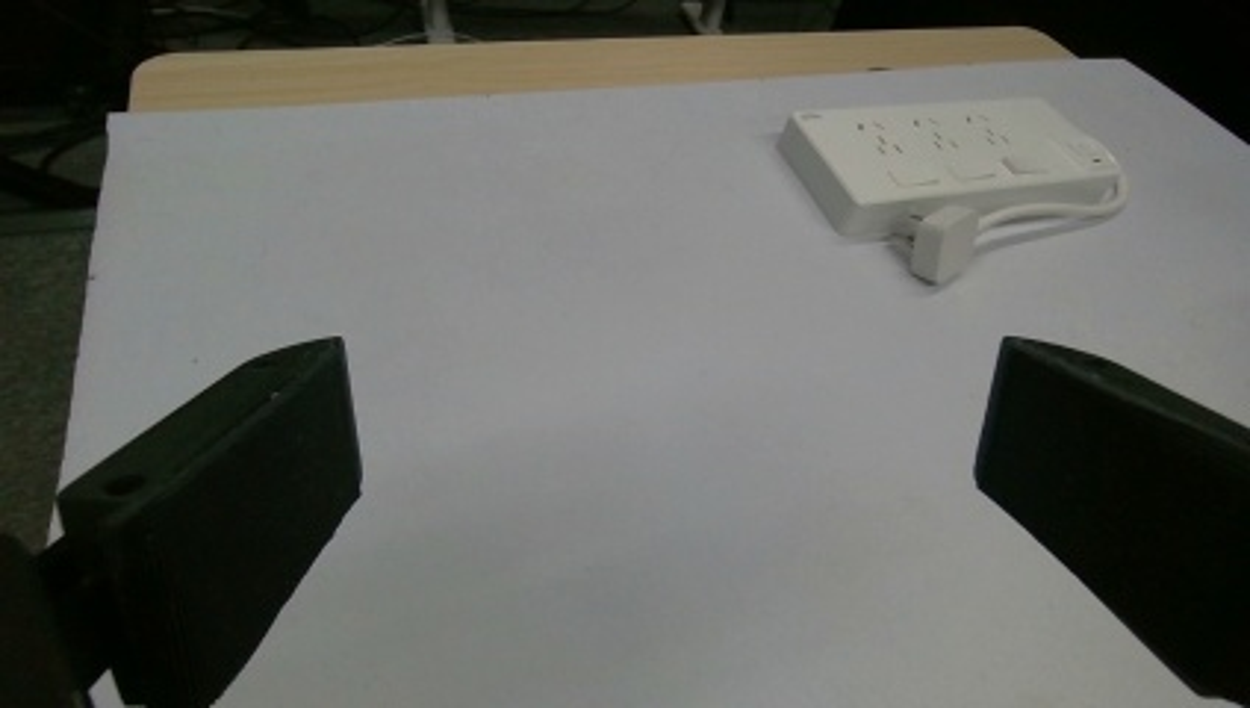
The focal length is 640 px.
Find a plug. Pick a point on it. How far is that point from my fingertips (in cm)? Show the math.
Where the fingertips would meet: pixel (683, 390), depth ≈ 11.2 cm
Plug: pixel (938, 237), depth ≈ 33.7 cm
Forward = object depth − fingertip depth = 33.7 − 11.2 = 22.5 cm
Right of the fingertips ≈ 15.7 cm
Down from the fingertips ≈ -6.8 cm
Distance = √(forward² + right² + down²) = √(22.5² + 15.7² + (-6.8)²) = 28.3 cm
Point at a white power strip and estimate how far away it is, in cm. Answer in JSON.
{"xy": [891, 163], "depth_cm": 37.7}
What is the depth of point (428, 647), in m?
0.210
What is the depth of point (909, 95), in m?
0.477
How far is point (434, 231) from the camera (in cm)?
32.0
